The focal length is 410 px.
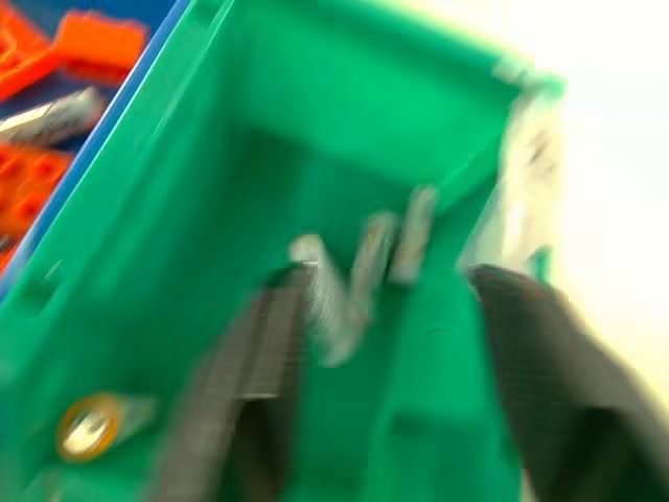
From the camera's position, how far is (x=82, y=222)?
0.100 m

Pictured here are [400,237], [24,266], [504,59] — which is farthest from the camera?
[400,237]

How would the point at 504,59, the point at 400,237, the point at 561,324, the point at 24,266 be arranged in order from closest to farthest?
1. the point at 561,324
2. the point at 24,266
3. the point at 504,59
4. the point at 400,237

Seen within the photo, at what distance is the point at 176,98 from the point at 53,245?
5.3 centimetres

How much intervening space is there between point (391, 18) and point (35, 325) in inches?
5.33

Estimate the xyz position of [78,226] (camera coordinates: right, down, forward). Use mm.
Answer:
(-61, -6, 99)

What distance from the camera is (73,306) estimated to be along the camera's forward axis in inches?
4.01

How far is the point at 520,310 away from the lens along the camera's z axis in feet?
0.251

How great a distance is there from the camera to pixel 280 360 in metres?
0.063

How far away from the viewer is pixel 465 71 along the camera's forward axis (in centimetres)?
14.4

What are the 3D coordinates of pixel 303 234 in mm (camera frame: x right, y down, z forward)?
(-12, -7, 191)

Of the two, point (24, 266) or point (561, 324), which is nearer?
point (561, 324)

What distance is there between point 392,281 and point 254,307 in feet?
0.434

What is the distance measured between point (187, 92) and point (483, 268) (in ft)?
0.321

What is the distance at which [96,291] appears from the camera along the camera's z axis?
0.357 ft

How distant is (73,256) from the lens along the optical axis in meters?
0.099

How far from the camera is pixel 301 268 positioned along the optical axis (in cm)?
8.9

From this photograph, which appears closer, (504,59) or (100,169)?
(100,169)

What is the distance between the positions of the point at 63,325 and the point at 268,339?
0.064 meters

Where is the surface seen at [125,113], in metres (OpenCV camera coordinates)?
(-0.053, -0.036, 0.107)

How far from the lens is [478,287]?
0.311ft

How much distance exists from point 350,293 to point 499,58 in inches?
4.30

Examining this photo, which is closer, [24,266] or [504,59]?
[24,266]
